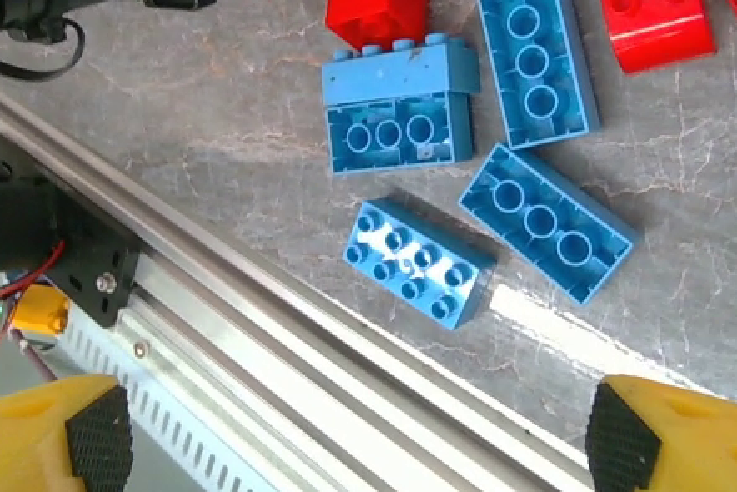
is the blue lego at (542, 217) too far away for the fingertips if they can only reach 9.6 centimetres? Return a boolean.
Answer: true
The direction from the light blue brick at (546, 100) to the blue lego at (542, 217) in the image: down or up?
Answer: down
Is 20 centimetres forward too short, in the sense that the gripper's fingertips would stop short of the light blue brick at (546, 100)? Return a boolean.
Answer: false
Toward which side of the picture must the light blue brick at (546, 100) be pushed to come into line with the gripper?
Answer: left
